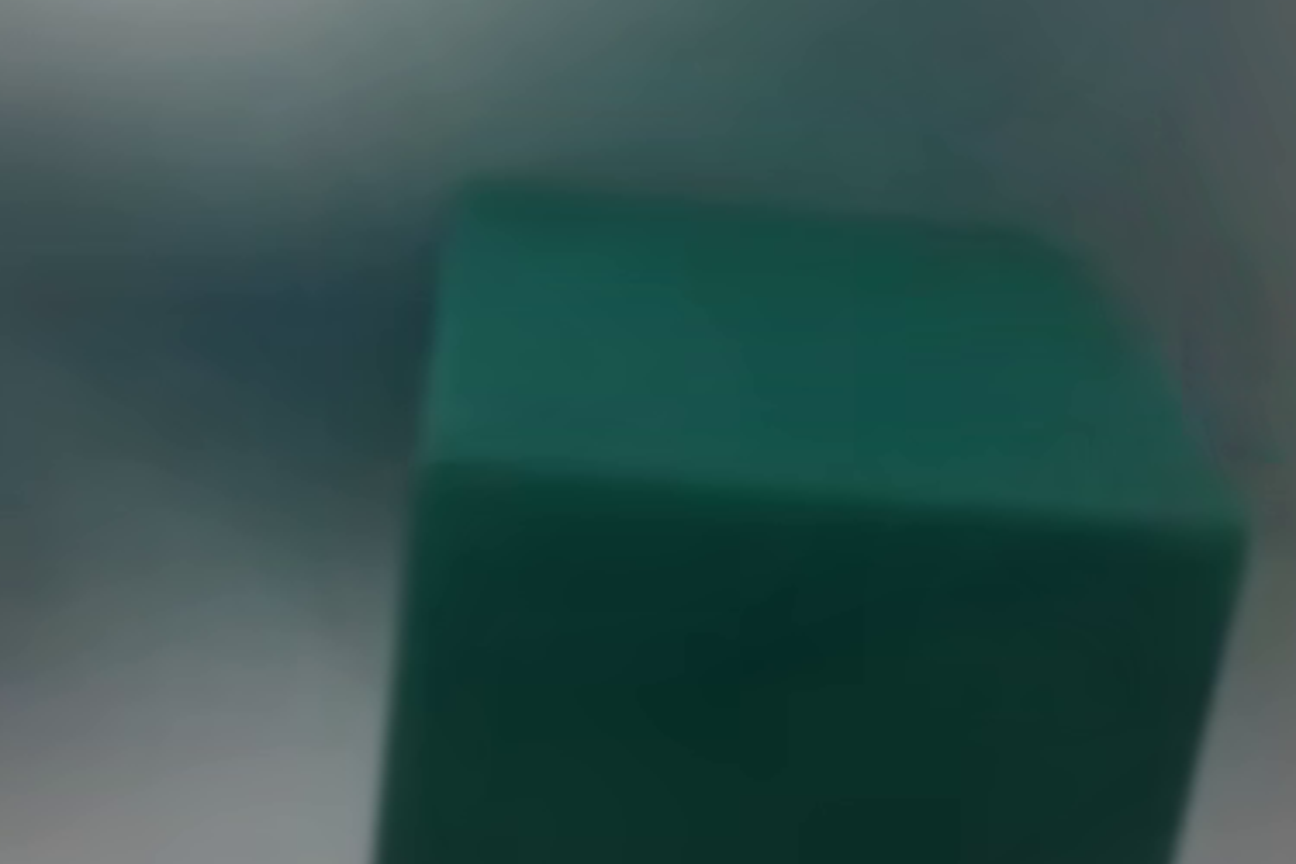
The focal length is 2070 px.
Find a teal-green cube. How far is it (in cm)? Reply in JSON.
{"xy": [820, 585], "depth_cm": 10.8}
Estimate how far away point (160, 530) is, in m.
0.161
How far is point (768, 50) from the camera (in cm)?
14.8
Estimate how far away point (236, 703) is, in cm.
16.5
